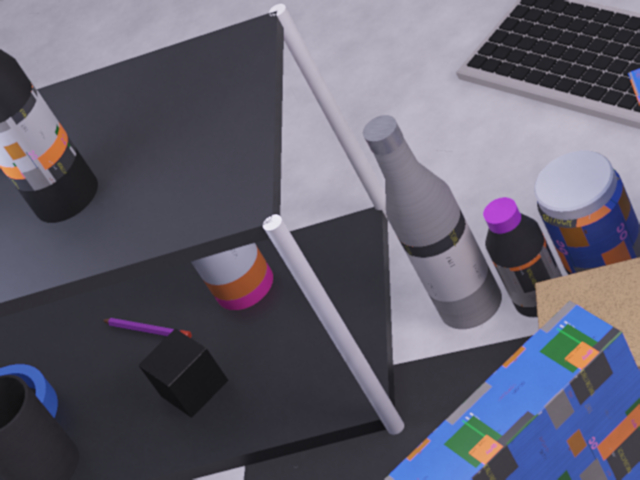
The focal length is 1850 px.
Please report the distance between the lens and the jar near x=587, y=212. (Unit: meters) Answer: I'd say 1.57 m.
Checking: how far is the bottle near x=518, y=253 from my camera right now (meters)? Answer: Approximately 1.58 m.
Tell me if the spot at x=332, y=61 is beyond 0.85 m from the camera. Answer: Yep.
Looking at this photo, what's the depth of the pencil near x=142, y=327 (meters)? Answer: Around 1.79 m.
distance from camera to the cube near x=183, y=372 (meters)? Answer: Estimated at 1.67 m.
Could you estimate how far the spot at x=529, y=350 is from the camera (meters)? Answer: It's about 1.23 m away.
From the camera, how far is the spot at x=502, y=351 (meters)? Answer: About 1.62 m.
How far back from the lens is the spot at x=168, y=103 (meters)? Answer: Estimated at 1.59 m.
